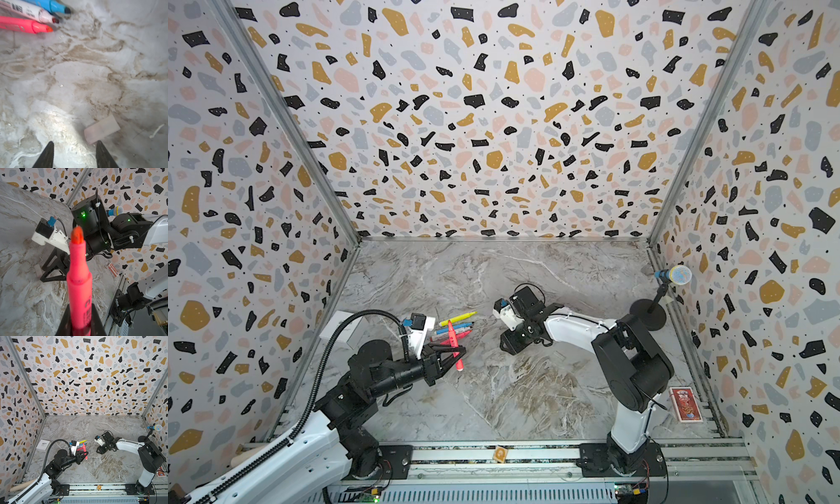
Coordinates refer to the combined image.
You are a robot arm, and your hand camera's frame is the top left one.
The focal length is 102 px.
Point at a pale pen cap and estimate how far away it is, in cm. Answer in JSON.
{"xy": [102, 129], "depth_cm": 11.5}
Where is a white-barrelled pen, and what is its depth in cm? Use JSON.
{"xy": [26, 10], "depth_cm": 12.8}
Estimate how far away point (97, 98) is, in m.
0.12
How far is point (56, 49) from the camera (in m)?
0.13
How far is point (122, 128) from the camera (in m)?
0.11
